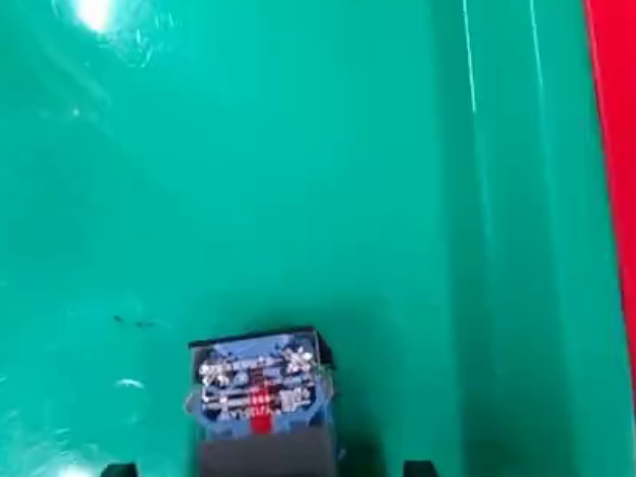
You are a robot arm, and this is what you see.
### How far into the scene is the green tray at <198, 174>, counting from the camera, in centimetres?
around 19.1 cm

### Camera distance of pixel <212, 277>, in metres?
around 0.182 m

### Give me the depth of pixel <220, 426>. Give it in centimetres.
around 14.4 cm

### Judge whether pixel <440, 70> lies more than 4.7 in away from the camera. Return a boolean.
true

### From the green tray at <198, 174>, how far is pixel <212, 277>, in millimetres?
around 33 mm

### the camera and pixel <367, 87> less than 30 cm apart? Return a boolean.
true

